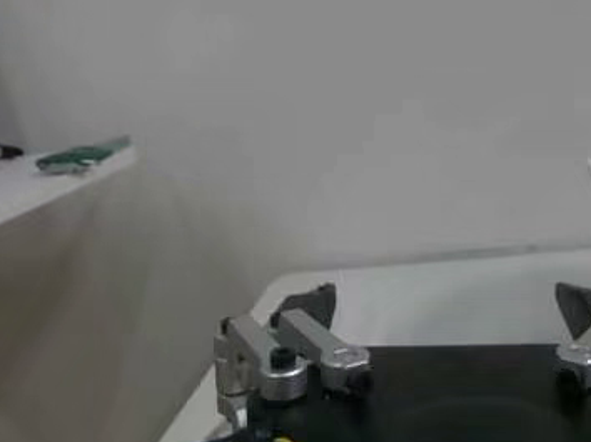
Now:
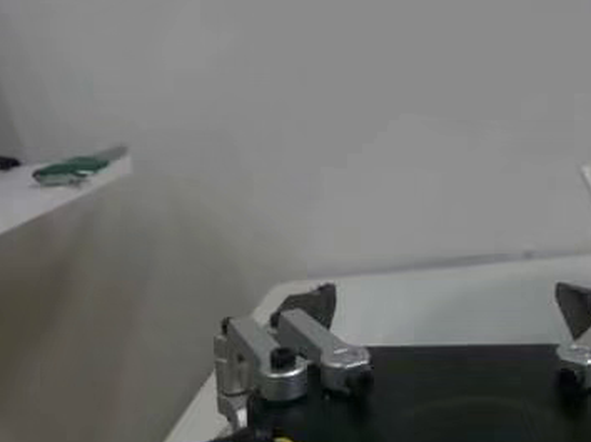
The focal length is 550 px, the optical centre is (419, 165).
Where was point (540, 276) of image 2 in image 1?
[543, 269]
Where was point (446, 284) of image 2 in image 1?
[449, 277]
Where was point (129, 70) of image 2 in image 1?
[132, 61]
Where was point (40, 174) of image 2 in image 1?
[44, 163]
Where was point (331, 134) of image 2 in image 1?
[334, 126]
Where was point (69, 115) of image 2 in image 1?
[72, 105]
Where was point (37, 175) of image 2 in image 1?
[40, 164]
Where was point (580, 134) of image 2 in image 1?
[584, 127]
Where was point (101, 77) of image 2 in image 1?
[104, 67]
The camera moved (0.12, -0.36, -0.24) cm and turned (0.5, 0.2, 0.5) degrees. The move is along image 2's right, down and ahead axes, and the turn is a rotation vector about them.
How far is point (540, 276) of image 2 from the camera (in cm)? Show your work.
Same point in image 1: (543, 269)
Lens distortion: small
Corrected for the turn = (543, 269) rotated by (-0.5, -0.2, -0.5) degrees = (542, 273)
Shift in y = 273 - 276 = -3 px, too small to triangulate
Estimated depth: about 65.6 cm
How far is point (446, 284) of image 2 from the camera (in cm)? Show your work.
Same point in image 1: (449, 277)
Lens distortion: small
Corrected for the turn = (449, 277) rotated by (-0.5, -0.2, -0.5) degrees = (448, 282)
Shift in x = 448 - 446 = 2 px, too small to triangulate
Estimated depth: about 66.3 cm
